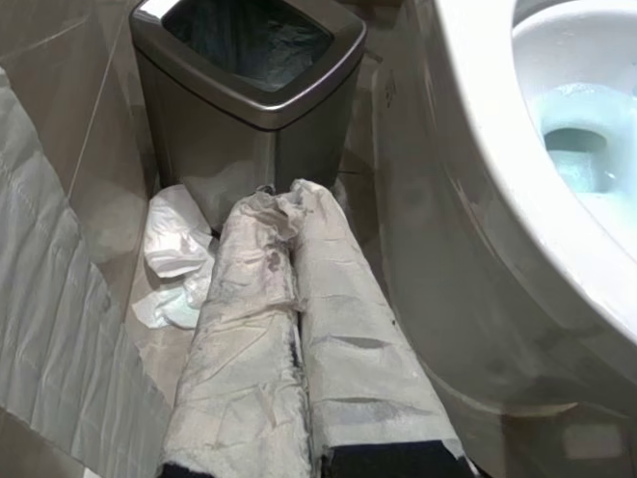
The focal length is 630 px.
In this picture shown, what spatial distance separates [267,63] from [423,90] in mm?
277

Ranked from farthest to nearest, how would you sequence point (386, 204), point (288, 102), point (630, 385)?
point (386, 204), point (288, 102), point (630, 385)

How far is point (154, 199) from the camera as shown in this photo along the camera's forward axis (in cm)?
84.2

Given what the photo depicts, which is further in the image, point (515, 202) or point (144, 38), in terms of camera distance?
point (144, 38)

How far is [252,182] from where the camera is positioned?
71.1 centimetres

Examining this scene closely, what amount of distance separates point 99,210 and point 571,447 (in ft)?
1.95

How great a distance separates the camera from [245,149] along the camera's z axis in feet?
2.15

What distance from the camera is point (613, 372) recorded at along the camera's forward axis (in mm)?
409

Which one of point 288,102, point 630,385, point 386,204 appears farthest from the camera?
point 386,204

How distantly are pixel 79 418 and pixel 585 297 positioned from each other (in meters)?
0.29

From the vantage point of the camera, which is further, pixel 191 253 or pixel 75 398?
pixel 191 253

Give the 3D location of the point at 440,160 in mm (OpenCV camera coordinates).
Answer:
(91, -60, 493)

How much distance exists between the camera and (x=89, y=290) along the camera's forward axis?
30.7 centimetres

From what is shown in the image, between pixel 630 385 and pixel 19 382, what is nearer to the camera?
pixel 19 382

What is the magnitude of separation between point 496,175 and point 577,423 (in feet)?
1.56

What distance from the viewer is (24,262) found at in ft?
0.78

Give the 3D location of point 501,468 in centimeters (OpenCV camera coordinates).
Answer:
(20.3, 25.8, 74.1)

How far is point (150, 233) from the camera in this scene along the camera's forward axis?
32.32 inches

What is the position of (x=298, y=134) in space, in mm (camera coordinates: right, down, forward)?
(-21, -108, 651)

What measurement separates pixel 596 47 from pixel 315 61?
10.49 inches

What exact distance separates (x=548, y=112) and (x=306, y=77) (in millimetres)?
249

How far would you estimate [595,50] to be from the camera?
64.8 cm

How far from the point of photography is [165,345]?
29.87 inches
